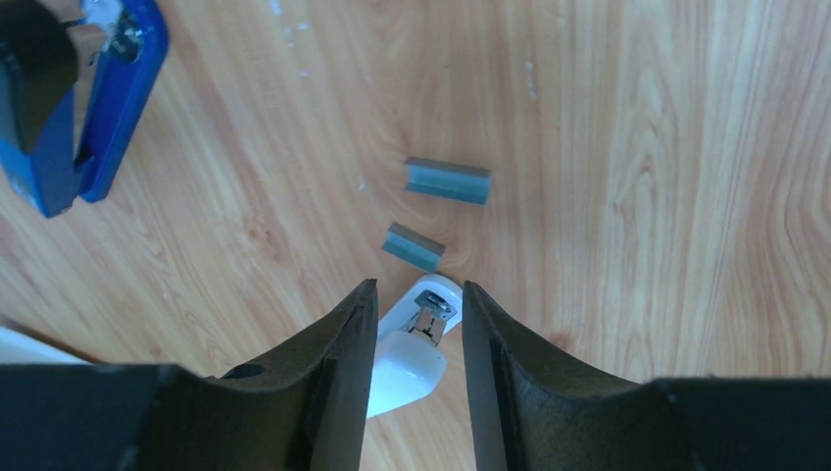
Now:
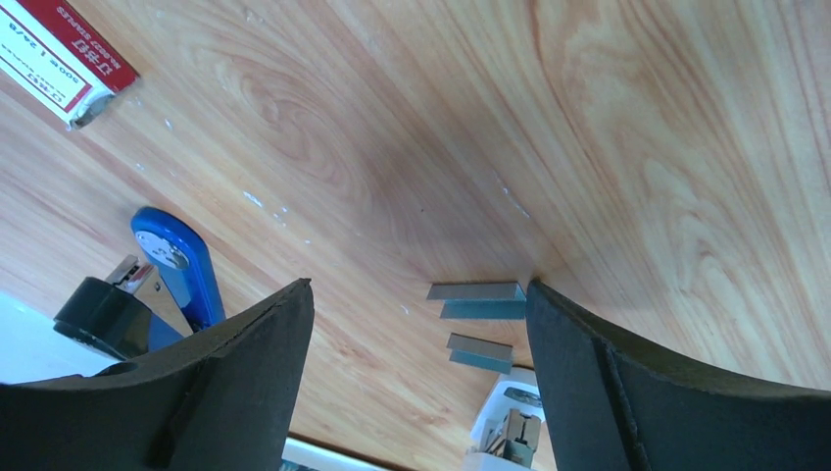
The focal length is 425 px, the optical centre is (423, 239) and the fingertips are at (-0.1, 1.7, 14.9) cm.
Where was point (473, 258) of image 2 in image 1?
[462, 135]
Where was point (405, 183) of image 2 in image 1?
[448, 30]
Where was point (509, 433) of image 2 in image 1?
[418, 323]
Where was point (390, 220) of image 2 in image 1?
[409, 70]
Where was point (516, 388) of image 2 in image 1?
[433, 291]
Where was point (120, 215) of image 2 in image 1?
out of view
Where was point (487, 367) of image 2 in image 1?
[414, 263]
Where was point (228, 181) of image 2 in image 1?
out of view
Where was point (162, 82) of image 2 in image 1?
out of view
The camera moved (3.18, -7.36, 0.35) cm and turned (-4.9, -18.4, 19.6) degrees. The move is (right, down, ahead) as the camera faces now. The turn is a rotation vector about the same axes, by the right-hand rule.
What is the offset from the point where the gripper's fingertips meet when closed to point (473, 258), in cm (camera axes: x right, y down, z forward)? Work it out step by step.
Match in image 1: (462, 135)
Lens distortion: small
With the camera's turn undone = (462, 135) rotated by (4.9, 18.4, -19.6) degrees = (560, 54)
Disparity in y = 54 - 258 = -204 px
Pixels from centre = 54 - 239 = -185 px
Depth = (focal length * move down - pixels from centre * move ahead) / disparity = (425 * (-7.36) - (-185) * 0.35) / (-204) = (-3128 - (-64.75)) / (-204) = -3063.25 / (-204) = 15.0 cm
Right of the camera = (x - centre x) * depth / focal length = (473 - 423) * 15.0 / 425 = 1.8 cm
Down from the camera = (y - centre y) * depth / focal length = (258 - 239) * 15.0 / 425 = 0.7 cm
Offset = (right, down, depth) - fingertips = (1.8, 0.7, 15.0) - (-0.1, 1.7, 14.9) = (1.9, -1.0, 0.1) cm
Would closing now pinch that exact spot? maybe
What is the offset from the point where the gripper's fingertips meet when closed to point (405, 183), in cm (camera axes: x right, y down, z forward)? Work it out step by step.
Match in image 1: (448, 30)
Lens distortion: small
With the camera's turn undone = (448, 30) rotated by (4.9, 18.4, -19.6) degrees = (506, -48)
Disparity in y = -48 - 183 = -231 px
Pixels from centre = -48 - 239 = -287 px
Depth = (focal length * move down - pixels from centre * move ahead) / disparity = (425 * (-7.36) - (-287) * 0.35) / (-231) = (-3128 - (-100.45)) / (-231) = -3027.55 / (-231) = 13.1 cm
Right of the camera = (x - centre x) * depth / focal length = (405 - 423) * 13.1 / 425 = -0.6 cm
Down from the camera = (y - centre y) * depth / focal length = (183 - 239) * 13.1 / 425 = -1.7 cm
Offset = (right, down, depth) - fingertips = (-0.6, -1.7, 13.1) - (-0.1, 1.7, 14.9) = (-0.5, -3.4, -1.8) cm
Would closing now pinch that exact spot? no
